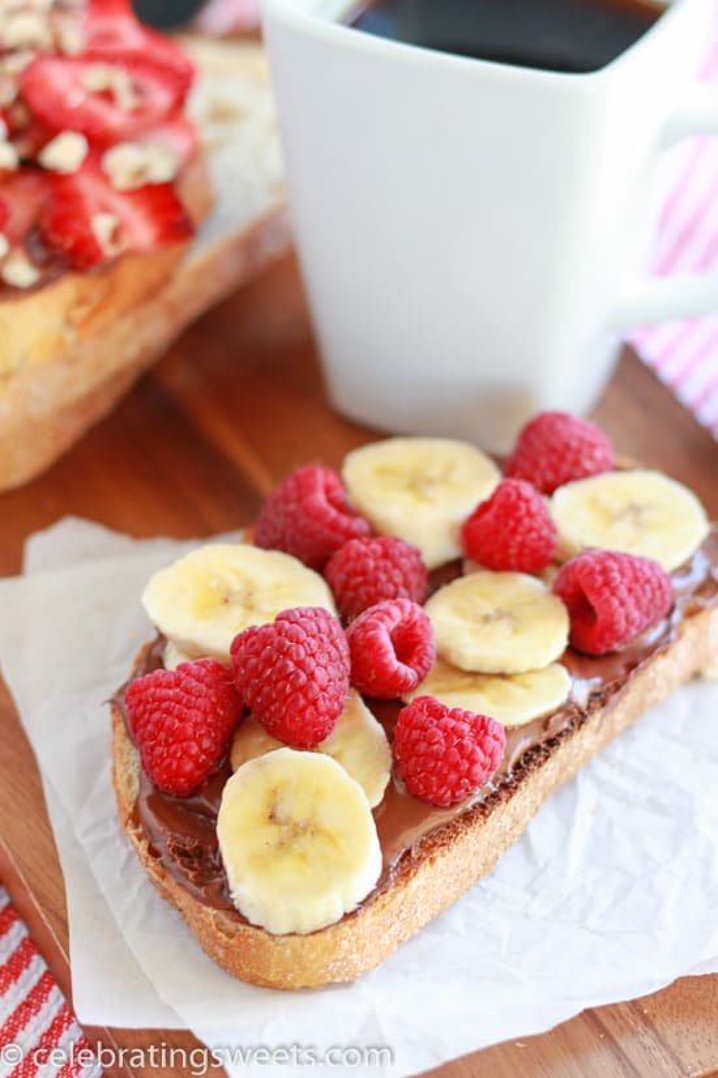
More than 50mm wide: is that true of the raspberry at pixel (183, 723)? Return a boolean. false
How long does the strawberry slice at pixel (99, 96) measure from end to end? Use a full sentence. Based on the photo, the length of the strawberry slice at pixel (99, 96) is estimated at 34mm.
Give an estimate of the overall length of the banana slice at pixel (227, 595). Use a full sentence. Physically, the banana slice at pixel (227, 595) is about 33mm in length.
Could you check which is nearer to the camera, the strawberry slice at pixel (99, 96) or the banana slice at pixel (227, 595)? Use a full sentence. Checking the strawberry slice at pixel (99, 96) against the banana slice at pixel (227, 595), the one with less depth is the banana slice.
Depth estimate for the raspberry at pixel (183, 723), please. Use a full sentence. The distance between the lens and the raspberry at pixel (183, 723) is 356mm.
